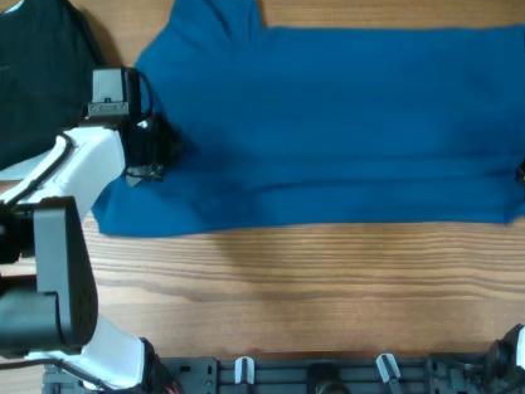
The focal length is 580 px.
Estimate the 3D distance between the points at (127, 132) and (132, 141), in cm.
1.2
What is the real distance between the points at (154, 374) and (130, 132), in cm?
29.3
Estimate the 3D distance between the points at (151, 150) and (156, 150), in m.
0.02
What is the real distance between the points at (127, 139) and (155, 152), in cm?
13.3
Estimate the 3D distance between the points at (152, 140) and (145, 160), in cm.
3.6
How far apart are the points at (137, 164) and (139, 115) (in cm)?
6.6
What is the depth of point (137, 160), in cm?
76.1
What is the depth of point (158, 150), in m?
0.81
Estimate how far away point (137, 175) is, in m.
0.84
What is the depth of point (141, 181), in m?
0.84
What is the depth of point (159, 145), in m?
0.82
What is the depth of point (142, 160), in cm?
77.5
